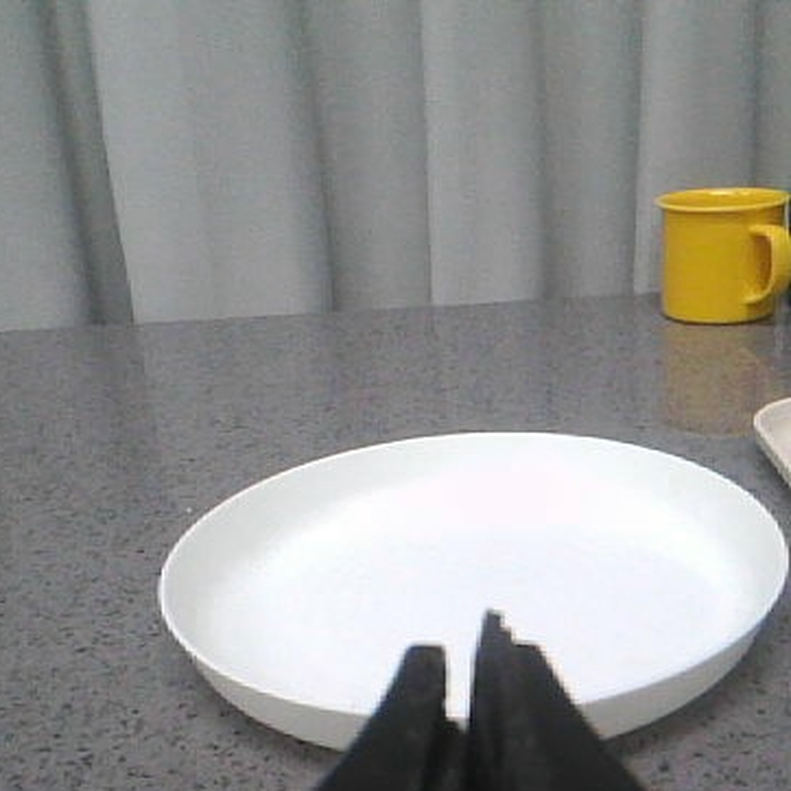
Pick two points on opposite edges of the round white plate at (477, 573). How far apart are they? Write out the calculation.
Actual size: about 17.6 cm
Edge pixels: (158, 600), (786, 575)
Apparent size = sqrt((786 - 158)^2 + (600 - 575)^2) = 628 px
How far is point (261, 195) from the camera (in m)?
0.680
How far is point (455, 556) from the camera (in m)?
0.363
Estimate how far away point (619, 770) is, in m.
0.090
